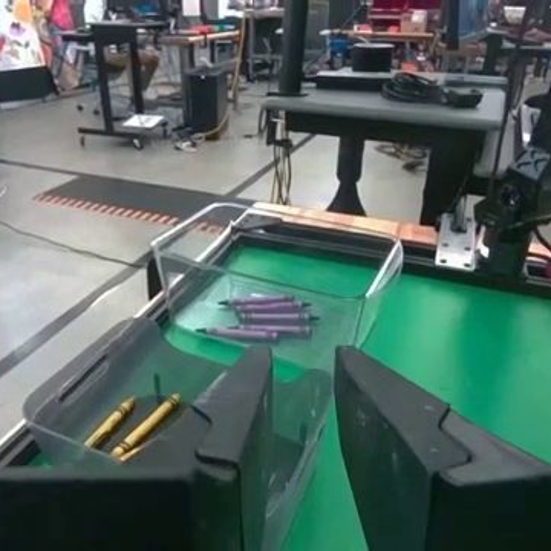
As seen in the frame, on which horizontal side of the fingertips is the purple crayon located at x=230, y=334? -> left
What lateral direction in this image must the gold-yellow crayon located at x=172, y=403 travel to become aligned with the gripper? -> right
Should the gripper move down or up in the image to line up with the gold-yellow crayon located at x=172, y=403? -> down
